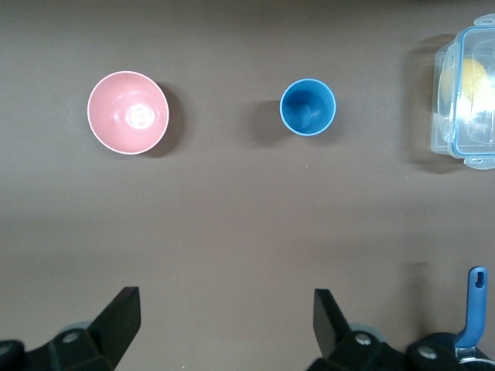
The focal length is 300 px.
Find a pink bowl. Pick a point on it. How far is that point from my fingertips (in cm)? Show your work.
Where the fingertips would meet: pixel (229, 295), depth ≈ 16.4 cm
Pink bowl: pixel (128, 106), depth ≈ 52.8 cm
Forward = object depth − fingertip depth = 52.8 − 16.4 = 36.4 cm
Right of the fingertips ≈ -20.5 cm
Down from the fingertips ≈ -20.3 cm
Total distance = √(forward² + right² + down²) = √(36.4² + (-20.5)² + (-20.3)²) = 46.4 cm
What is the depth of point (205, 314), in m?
0.59
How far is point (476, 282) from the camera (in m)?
0.48
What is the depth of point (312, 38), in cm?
53.0
